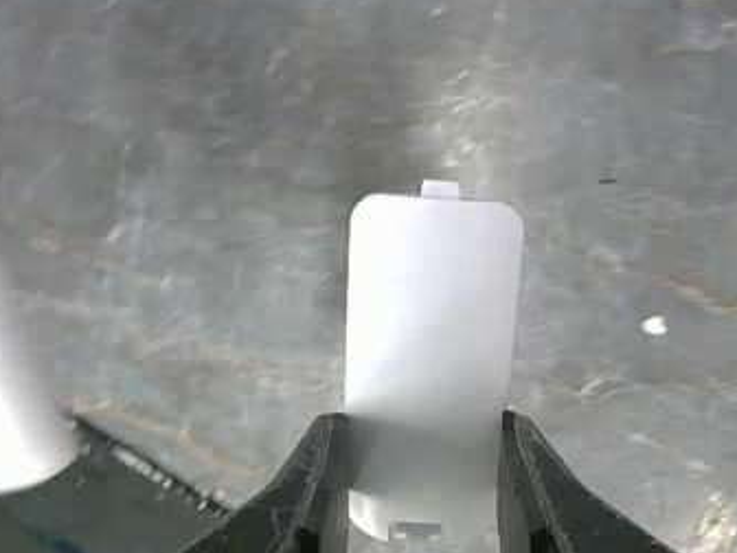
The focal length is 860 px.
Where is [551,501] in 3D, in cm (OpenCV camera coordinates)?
(2.2, 2.7, 9.9)

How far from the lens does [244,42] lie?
1.130 ft

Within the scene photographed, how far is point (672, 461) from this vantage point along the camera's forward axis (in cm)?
29.1

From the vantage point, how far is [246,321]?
0.355 metres

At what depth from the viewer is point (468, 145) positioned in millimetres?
312

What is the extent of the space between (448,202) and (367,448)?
44 mm

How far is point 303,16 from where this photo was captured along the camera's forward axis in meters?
0.334

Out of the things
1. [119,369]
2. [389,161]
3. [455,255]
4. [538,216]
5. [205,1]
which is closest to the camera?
[455,255]

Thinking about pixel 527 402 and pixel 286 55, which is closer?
pixel 527 402

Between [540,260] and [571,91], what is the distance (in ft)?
0.195

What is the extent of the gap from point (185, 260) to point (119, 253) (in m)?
0.033

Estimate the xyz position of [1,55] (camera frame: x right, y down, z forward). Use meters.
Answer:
(-0.160, -0.096, 0.392)

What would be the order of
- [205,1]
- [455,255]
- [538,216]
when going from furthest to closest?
[205,1], [538,216], [455,255]

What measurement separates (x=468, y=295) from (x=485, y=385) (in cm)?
1.6

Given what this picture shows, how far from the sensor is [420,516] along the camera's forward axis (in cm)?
14.9

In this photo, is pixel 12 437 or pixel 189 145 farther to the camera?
pixel 189 145

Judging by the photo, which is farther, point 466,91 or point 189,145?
point 189,145

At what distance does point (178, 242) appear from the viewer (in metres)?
0.364

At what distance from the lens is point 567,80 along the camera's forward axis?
29.6cm

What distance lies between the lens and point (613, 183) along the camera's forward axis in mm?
293

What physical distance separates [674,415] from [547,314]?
5.7cm

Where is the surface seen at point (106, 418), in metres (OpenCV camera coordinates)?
(-0.116, 0.063, 0.387)

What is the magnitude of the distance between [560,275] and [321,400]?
0.109m
